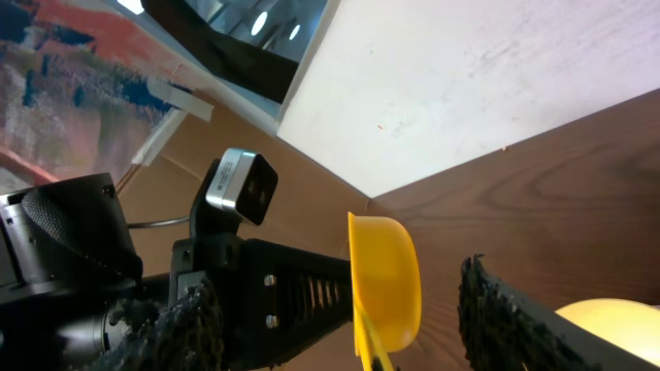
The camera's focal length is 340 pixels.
The spot at pixel column 520, row 357 and the spot at pixel column 442, row 107: distance? In cm, please. Reply in plain English.
=> Taking depth into account, the spot at pixel column 520, row 357 and the spot at pixel column 442, row 107 are 54.7 cm apart.
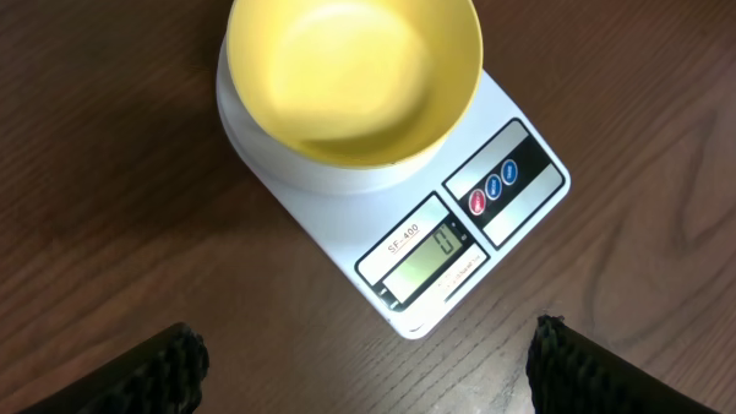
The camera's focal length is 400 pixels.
The spot at pixel column 49, row 197 and the spot at pixel column 370, row 34: distance? In cm, please. Reply in plain English.
=> Taking depth into account, the spot at pixel column 49, row 197 and the spot at pixel column 370, row 34 are 21.9 cm apart.
